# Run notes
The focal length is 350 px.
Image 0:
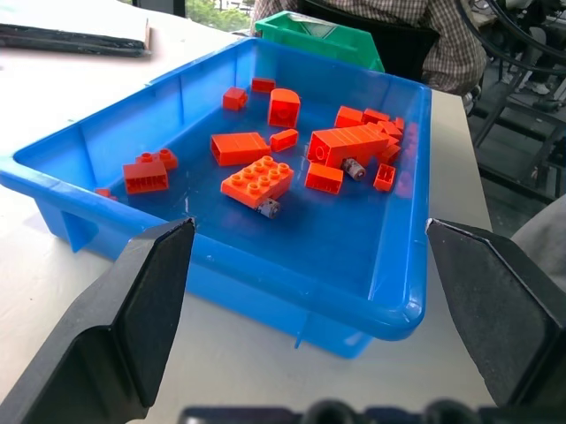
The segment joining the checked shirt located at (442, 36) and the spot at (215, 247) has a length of thirty-six inches.
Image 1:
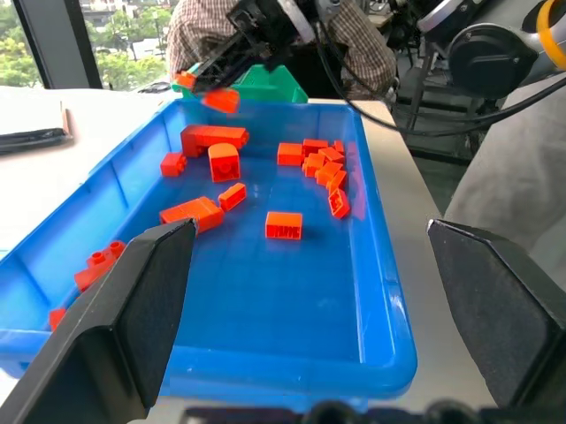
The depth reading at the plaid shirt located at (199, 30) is thirty-five inches.
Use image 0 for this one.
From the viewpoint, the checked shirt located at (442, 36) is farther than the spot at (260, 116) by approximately seventeen inches.
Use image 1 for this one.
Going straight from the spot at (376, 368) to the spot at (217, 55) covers twelve inches.
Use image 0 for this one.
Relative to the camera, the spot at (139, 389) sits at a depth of three inches.
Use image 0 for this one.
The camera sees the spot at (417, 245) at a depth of seven inches.
